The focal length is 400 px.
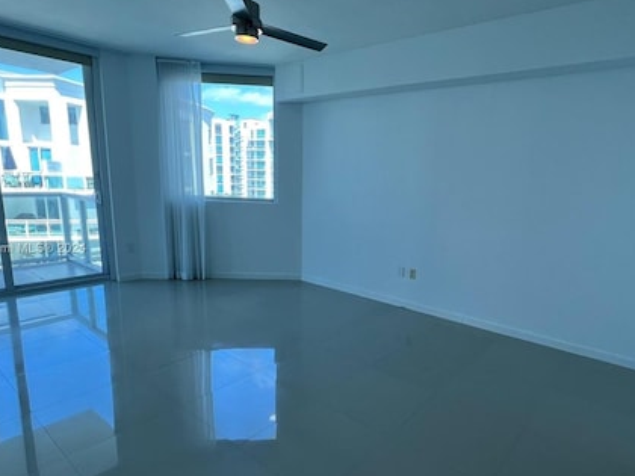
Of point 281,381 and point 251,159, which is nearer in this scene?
point 281,381

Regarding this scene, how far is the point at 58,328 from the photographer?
3533mm

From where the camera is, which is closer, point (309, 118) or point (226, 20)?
point (226, 20)

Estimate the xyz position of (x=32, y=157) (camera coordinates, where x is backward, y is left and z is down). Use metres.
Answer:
(-4.55, 2.83, -0.80)

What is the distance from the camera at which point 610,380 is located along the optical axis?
2383 millimetres

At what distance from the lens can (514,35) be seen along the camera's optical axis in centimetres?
272

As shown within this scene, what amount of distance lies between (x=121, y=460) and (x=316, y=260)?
3127mm

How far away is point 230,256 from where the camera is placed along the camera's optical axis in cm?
511

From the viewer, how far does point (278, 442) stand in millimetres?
1974

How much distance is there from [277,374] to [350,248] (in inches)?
80.5

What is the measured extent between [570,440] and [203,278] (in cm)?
420

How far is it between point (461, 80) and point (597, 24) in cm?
100

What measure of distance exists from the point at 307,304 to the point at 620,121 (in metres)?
3.08

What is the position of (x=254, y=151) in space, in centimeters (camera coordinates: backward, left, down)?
(-487, 69, -101)

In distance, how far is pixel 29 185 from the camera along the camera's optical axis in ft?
15.0

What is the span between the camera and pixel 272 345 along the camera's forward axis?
311 cm

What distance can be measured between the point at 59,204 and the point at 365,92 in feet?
11.8

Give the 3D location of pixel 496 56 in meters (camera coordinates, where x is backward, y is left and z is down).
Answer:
(-2.82, -1.34, -1.35)

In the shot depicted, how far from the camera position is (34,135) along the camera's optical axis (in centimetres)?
452

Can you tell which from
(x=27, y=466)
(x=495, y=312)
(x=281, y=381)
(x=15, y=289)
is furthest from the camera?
(x=15, y=289)

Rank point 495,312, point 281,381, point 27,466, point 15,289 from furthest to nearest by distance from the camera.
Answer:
point 15,289 → point 495,312 → point 281,381 → point 27,466

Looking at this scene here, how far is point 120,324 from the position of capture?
11.9 feet

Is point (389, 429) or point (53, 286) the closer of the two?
point (389, 429)
